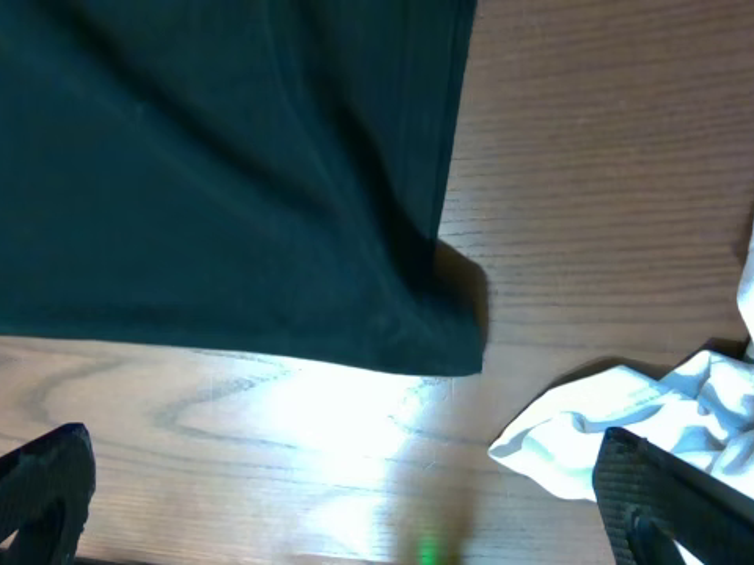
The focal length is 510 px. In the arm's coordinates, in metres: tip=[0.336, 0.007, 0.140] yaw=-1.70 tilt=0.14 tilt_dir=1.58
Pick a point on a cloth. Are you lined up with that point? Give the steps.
Cloth: pixel (746, 418)
Going straight down, the gripper lands at: (392, 213)
Offset right in the image ≈ 0.165 m
Offset up in the image ≈ -0.080 m
Image right, in the arm's axes = (cos(yaw), sin(yaw)) = (cos(-1.70), sin(-1.70)) = (-0.129, -0.992)
Image up, in the arm's axes = (-sin(yaw), cos(yaw)) = (0.992, -0.129)
Move = offset right × image right + offset up × image up = 0.165 × (-0.129, -0.992) + (-0.080) × (0.992, -0.129) = (-0.101, -0.153) m
Target = tip + move = (0.336, 0.007) + (-0.101, -0.153) = (0.235, -0.146) m
Distance to move = √((-0.101)² + (-0.153)²) = 0.183 m
Lined up (within 0.02 m)? 0.183 ≥ 0.02, so no
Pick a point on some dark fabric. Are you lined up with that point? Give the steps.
Dark fabric: pixel (146, 171)
Going straight down, the gripper lands at: (392, 213)
Offset right in the image ≈ -0.119 m
Offset up in the image ≈ 0.013 m
Image right, in the arm's axes = (cos(yaw), sin(yaw)) = (cos(-1.70), sin(-1.70)) = (-0.129, -0.992)
Image up, in the arm's axes = (-sin(yaw), cos(yaw)) = (0.992, -0.129)
Move = offset right × image right + offset up × image up = -0.119 × (-0.129, -0.992) + 0.013 × (0.992, -0.129) = (0.028, 0.116) m
Target = tip + move = (0.336, 0.007) + (0.028, 0.116) = (0.364, 0.123) m
Distance to move = √(0.028² + 0.116²) = 0.119 m
Lined up (within 0.02 m)? 0.119 ≥ 0.02, so no
